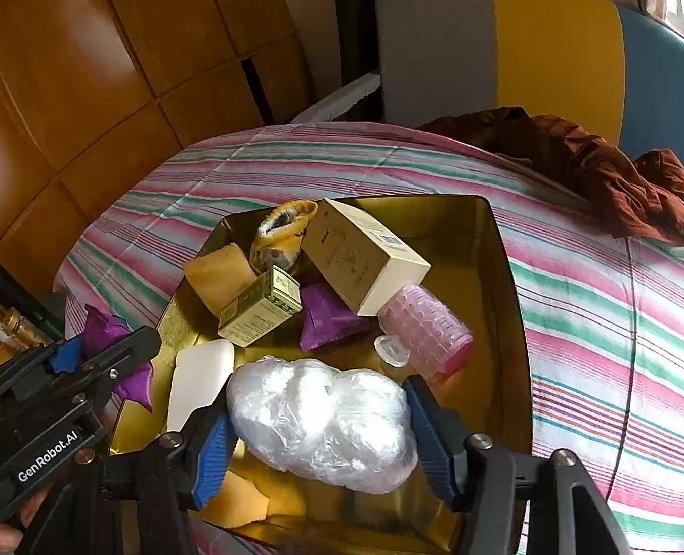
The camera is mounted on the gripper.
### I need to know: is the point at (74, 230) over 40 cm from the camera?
yes

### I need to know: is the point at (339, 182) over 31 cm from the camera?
yes

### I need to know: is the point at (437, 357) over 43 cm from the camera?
no

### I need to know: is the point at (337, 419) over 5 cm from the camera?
yes

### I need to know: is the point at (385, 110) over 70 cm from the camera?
yes

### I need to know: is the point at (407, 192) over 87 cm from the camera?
no

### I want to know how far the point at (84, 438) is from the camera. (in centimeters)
Roughly 7.4 cm from the viewpoint.

